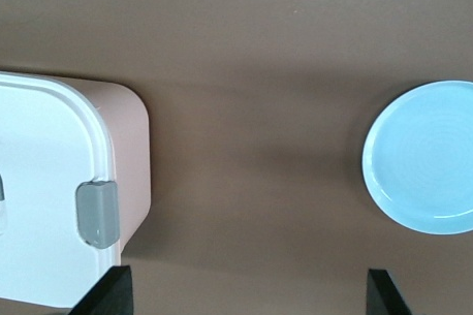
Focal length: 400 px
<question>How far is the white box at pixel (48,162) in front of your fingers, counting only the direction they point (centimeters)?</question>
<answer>20.4</answer>
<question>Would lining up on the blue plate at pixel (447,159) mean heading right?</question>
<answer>yep</answer>
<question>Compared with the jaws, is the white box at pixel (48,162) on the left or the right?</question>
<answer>left</answer>
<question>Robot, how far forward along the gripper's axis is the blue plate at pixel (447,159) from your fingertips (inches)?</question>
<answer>11.8</answer>
